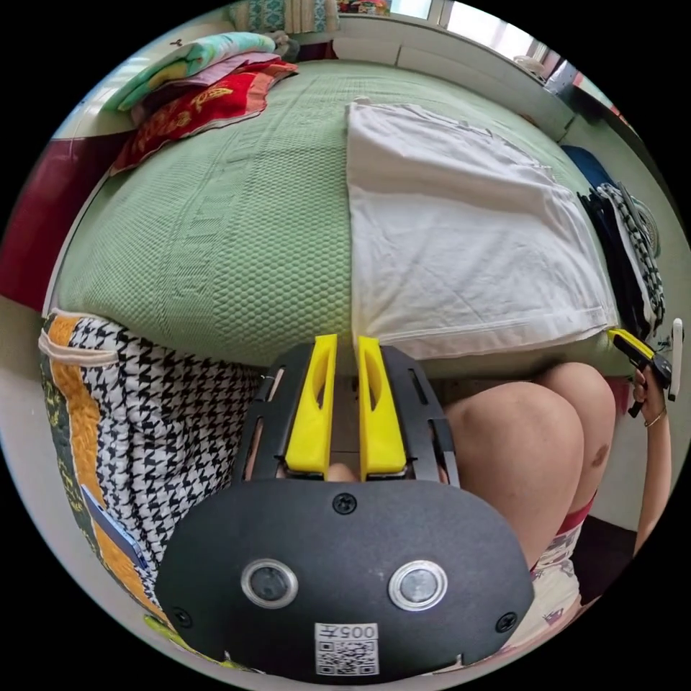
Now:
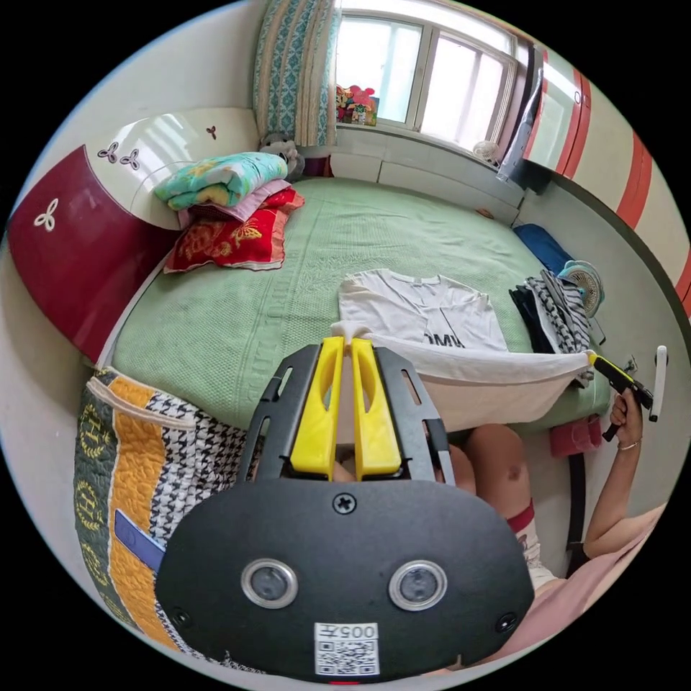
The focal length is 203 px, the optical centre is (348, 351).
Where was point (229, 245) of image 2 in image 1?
[188, 113]
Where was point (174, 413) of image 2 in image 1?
[93, 342]
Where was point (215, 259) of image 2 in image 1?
[171, 135]
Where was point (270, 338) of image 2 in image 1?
[225, 188]
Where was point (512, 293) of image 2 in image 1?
[581, 197]
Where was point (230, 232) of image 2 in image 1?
[190, 100]
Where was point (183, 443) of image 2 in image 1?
[103, 386]
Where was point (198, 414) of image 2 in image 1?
[121, 336]
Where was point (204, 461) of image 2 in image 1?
[144, 409]
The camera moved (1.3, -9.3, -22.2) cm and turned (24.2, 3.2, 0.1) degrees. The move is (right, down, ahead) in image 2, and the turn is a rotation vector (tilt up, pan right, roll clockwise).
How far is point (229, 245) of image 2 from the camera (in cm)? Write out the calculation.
In image 1: (188, 113)
Lens distortion: too large to triangulate
Estimated depth: about 56.8 cm
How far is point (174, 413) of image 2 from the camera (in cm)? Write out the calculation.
In image 1: (93, 342)
Lens distortion: too large to triangulate
Estimated depth: about 33.2 cm
